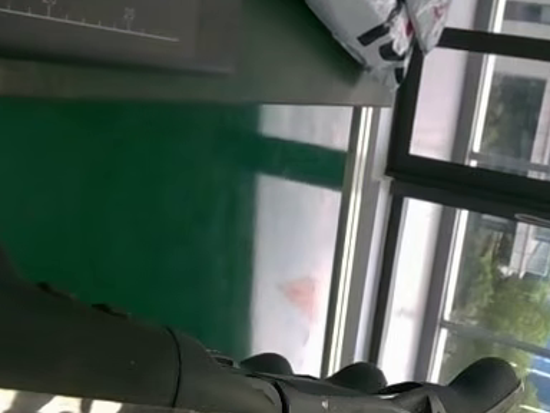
### How far would I have to move to get from point [481, 99] to point [436, 85] in a straight line? (Unit: meters) No need to be exact.
Estimated: 0.2 meters.

### Where along the depth axis is point [436, 85], counting from the camera? (Unit: meters) No need to be exact.
2.5 meters.

### How far away from the viewer does point [125, 39] sit? (Unit: meters) No need to be exact.
That's 0.3 meters.

### Work out how far point [516, 212] is from the camera's viewpoint. (Unit: meters) No need to be exact.
About 2.3 meters from the camera.

### Looking at this photo, what's the depth of point [378, 298]? (Unit: meters) No need to be exact.
Around 2.6 meters.

### Tell me how far into the scene point [481, 99] sits, measured from the camera. (Unit: meters) No need to be exact.
The camera is 2.4 meters from point [481, 99].

### is point [338, 92] more distant from the lens than point [421, 88]
(yes/no)
no

### Distance from point [378, 298] to point [125, 39]? (Unit: meters) No need to be exact.
Roughly 2.4 meters in a straight line.

